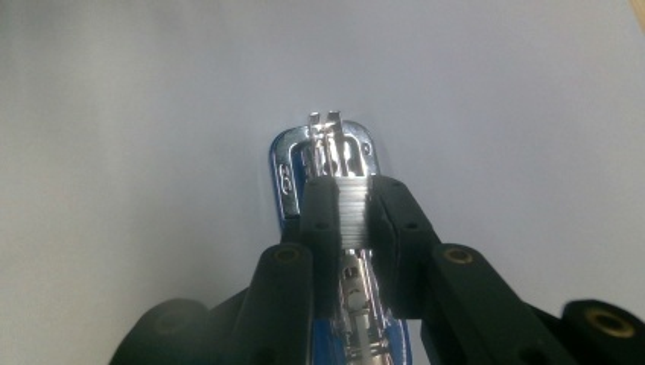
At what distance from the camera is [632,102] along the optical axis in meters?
0.205

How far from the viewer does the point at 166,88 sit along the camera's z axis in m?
0.191

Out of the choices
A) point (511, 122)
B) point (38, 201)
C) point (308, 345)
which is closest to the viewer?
point (308, 345)

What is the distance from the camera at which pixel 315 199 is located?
0.292 feet

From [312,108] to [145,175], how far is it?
100mm

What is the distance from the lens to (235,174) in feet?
0.600

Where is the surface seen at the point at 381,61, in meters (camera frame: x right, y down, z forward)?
(0.036, -0.074, 0.202)

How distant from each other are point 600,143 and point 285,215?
7.60 inches

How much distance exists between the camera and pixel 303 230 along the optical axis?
0.076 metres

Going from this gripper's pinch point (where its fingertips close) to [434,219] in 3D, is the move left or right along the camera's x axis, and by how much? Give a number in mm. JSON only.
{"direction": "right", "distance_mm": 53}

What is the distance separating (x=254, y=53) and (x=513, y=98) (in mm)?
160

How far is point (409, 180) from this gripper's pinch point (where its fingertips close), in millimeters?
86

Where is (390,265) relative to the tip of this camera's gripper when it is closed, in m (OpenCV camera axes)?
(0.007, 0.013, -0.035)

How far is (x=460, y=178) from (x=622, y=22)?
160 millimetres

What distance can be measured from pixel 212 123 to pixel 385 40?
0.386 feet

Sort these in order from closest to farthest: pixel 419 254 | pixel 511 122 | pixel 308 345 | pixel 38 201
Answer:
pixel 308 345, pixel 419 254, pixel 38 201, pixel 511 122

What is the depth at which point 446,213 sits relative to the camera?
0.184m

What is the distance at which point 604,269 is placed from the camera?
182mm

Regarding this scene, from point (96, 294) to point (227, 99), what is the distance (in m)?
0.123

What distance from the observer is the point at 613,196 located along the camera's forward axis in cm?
19.1

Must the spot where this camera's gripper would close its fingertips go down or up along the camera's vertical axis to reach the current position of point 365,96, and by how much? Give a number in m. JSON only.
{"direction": "up", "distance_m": 0.057}

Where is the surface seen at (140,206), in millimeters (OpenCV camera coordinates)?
(-97, 13, 177)

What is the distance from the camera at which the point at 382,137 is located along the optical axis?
0.629ft

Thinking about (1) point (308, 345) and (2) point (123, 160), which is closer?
(1) point (308, 345)

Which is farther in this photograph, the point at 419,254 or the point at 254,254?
the point at 254,254

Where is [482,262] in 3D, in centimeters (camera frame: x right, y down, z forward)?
(3.2, 1.6, 6.6)

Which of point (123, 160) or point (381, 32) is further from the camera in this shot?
point (381, 32)
